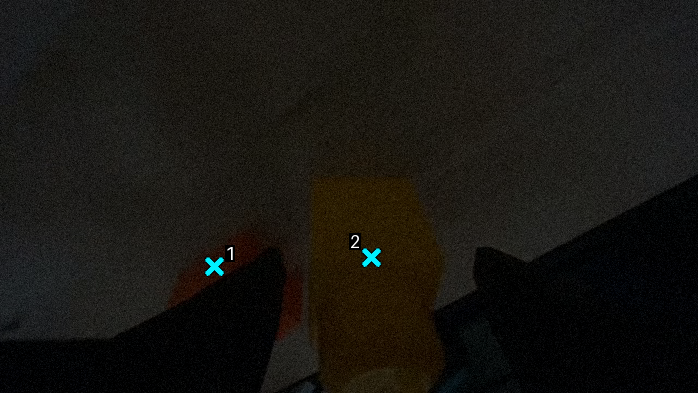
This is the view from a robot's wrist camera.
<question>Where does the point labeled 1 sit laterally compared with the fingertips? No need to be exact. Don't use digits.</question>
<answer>Left by six centimetres.</answer>
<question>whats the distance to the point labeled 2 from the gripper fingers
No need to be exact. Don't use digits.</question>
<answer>Three centimetres.</answer>
